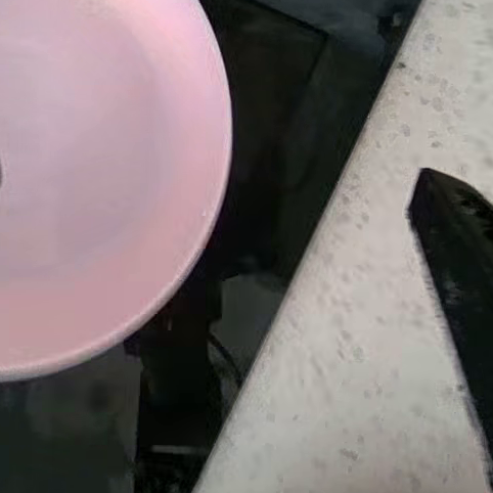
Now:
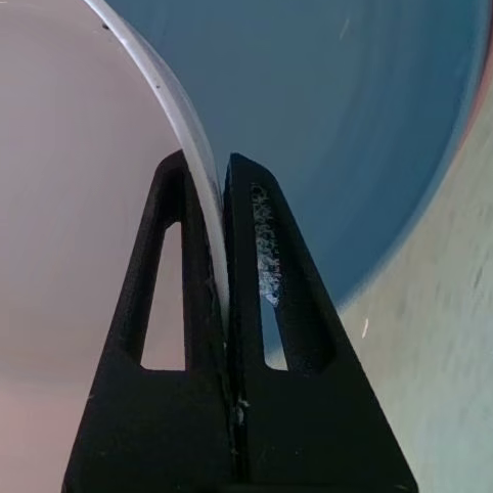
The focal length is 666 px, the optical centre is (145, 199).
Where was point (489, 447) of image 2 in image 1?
out of view
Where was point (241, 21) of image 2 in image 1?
out of view
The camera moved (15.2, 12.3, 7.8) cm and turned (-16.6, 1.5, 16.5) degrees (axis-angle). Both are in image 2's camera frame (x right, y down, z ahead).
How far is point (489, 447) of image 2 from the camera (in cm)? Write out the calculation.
Same point in image 1: out of view, so can't triangulate
Depth by eye: about 28.4 cm
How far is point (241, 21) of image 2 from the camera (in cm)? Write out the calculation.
Same point in image 1: out of view, so can't triangulate
Depth by eye: about 20.4 cm
